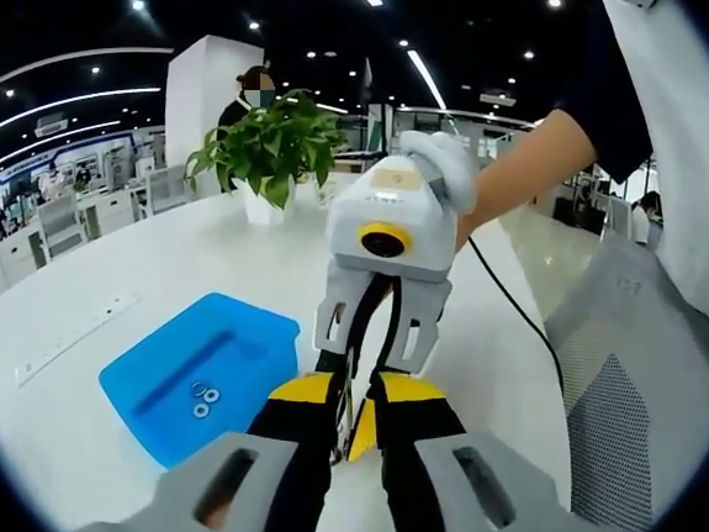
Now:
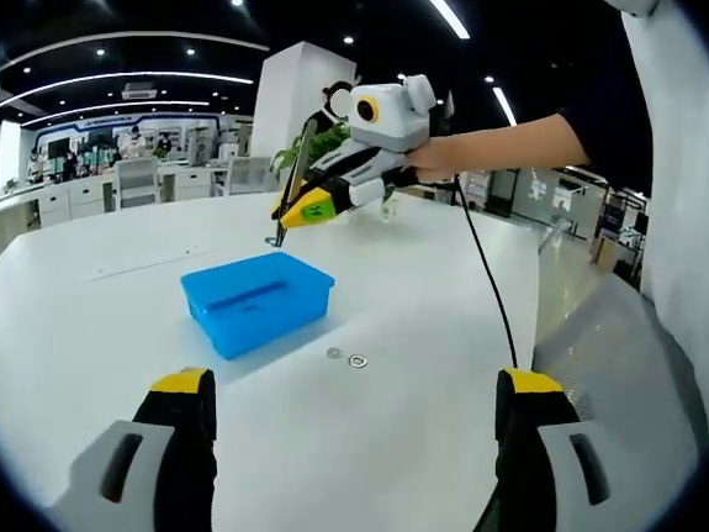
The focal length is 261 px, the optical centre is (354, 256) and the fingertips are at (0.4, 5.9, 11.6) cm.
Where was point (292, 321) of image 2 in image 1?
[257, 394]
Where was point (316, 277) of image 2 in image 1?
[272, 322]
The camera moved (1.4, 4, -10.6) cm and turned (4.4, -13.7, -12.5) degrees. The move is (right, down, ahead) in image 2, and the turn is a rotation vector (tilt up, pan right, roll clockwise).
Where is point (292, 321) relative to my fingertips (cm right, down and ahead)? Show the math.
Match in image 1: (257, 394)
Lens distortion: too large to triangulate
Depth by eye ≈ 29.3 cm
Right of the camera ≈ -7.2 cm
Down from the camera ≈ 7.7 cm
Offset = (right, down, depth) - fingertips = (-7.2, 7.7, 29.3) - (0.4, 5.9, 11.6) = (-7.6, 1.8, 17.7) cm
Between the fingers? no
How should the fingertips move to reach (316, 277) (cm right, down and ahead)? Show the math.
Match in image 1: (272, 322)
Lens distortion: small
Corrected for the turn = (272, 322) rotated by (-4.4, 13.7, 12.5) degrees = (322, 328)
Parallax in y = 328 - 277 = 51 px
Pixels from centre = 328 - 256 = 72 px
Depth = (focal length × move down - pixels from centre × move ahead) / parallax = (261 × 4 - 72 × (-10.6)) / 51 = (1044 - (-763.2)) / 51 = 1807.2 / 51 = 35.4 cm
Right of the camera = (x - centre x) × depth / focal length = (316 - 354) × 35.4 / 261 = -5.2 cm
Down from the camera = (y - centre y) × depth / focal length = (277 - 256) × 35.4 / 261 = 2.8 cm
Offset = (right, down, depth) - fingertips = (-5.2, 2.8, 35.4) - (0.4, 5.9, 11.6) = (-5.6, -3.1, 23.8) cm
Between the fingers? no
